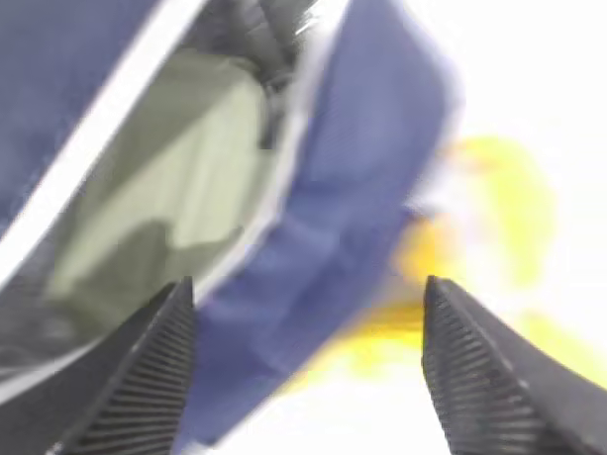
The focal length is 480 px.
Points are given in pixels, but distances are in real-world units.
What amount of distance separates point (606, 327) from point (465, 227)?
0.064 meters

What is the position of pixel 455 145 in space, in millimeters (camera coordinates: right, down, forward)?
(69, -37, 218)

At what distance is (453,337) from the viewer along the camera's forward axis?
9.9 centimetres

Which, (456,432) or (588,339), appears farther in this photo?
(588,339)

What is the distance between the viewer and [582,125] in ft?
0.630

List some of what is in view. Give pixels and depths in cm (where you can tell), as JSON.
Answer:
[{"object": "lunch bag", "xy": [328, 229]}, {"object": "lunch box", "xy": [180, 219]}, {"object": "banana", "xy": [506, 219], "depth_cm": 20.5}]

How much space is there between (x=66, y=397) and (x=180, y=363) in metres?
0.037

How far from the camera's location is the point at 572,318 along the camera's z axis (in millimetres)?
191

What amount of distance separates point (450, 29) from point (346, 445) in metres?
0.204

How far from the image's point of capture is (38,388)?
77 millimetres

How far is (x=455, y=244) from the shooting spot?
0.213 meters

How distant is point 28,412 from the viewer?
0.069 metres

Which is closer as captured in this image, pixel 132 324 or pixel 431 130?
pixel 132 324

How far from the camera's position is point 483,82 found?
0.701 ft

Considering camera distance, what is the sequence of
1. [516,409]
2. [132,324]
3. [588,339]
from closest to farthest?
[516,409] → [132,324] → [588,339]

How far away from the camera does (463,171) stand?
0.705 ft

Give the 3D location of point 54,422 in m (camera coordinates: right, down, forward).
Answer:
(-0.033, 0.026, 0.066)
